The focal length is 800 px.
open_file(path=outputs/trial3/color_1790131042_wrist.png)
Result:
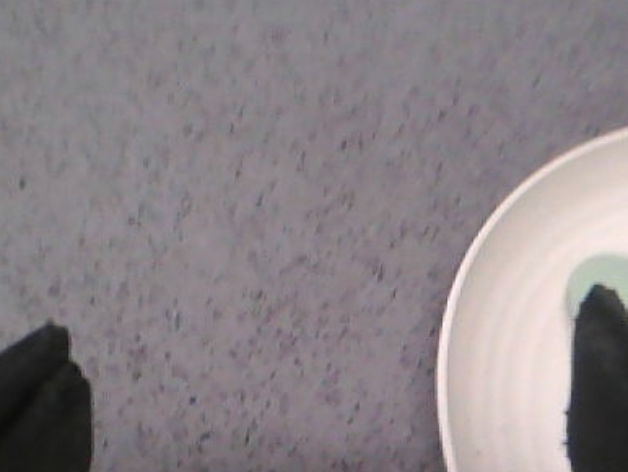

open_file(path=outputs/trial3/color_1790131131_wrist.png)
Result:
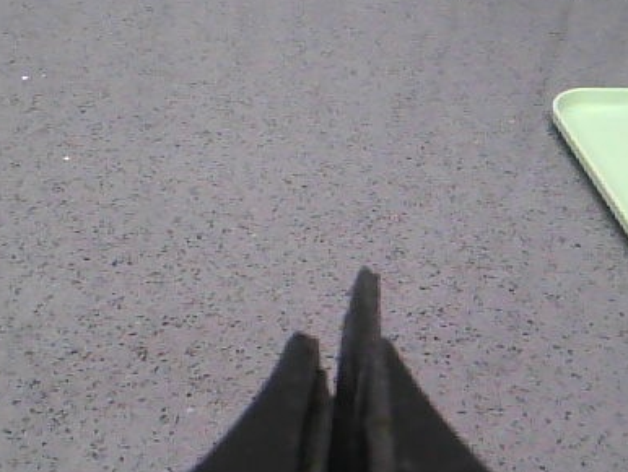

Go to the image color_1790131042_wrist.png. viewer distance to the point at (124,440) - 25.9 cm
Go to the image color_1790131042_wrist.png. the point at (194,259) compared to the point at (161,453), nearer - The point at (161,453)
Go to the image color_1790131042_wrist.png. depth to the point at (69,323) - 28.3 cm
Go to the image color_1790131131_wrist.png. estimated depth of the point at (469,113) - 53.5 cm
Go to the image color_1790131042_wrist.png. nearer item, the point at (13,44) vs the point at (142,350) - The point at (142,350)
